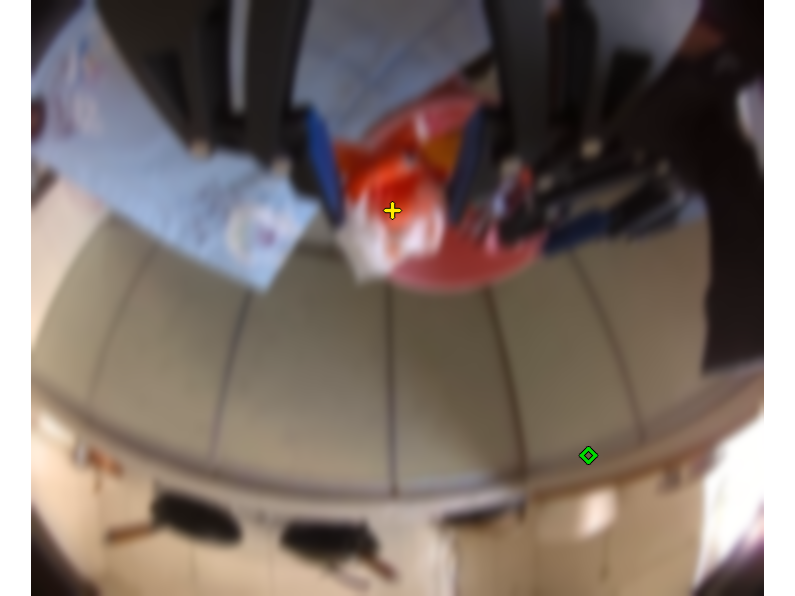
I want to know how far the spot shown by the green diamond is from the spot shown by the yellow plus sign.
My estimate is 68.2 cm.

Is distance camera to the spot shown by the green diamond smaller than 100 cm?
yes

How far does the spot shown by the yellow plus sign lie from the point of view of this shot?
The spot shown by the yellow plus sign sits about 10.9 cm away.

